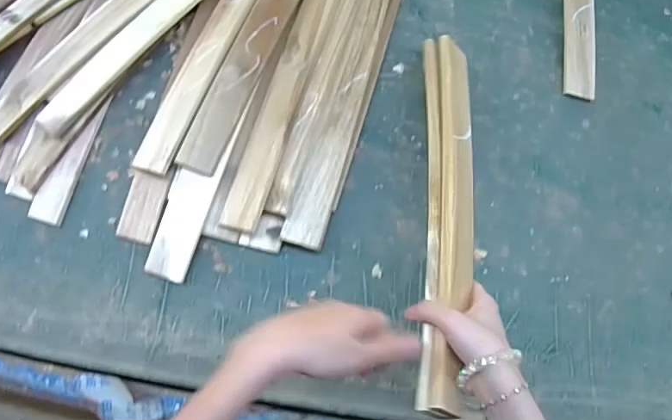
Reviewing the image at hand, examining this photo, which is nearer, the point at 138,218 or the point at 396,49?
the point at 138,218

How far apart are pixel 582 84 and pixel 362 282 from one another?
390 millimetres

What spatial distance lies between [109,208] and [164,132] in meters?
0.110

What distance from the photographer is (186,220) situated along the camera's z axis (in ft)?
1.803

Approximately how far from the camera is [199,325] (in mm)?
525

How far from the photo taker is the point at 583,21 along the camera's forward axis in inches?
24.68

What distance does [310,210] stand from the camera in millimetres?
554

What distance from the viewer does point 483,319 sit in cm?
41.7

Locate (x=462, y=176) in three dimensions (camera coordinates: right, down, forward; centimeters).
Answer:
(12.3, -3.5, 50.8)

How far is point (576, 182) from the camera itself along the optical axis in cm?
61.9

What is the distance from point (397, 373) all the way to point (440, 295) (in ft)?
0.426

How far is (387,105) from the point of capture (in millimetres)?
613

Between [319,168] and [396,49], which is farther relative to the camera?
[396,49]

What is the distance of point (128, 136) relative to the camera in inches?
23.09

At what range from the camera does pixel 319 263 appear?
567 millimetres

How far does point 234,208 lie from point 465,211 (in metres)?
0.234

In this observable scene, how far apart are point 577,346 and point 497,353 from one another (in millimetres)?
256

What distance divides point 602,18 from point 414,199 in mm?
424

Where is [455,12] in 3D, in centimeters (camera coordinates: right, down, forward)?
(16.1, -26.1, 64.9)

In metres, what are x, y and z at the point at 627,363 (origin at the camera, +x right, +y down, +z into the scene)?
(0.366, 0.168, 0.562)
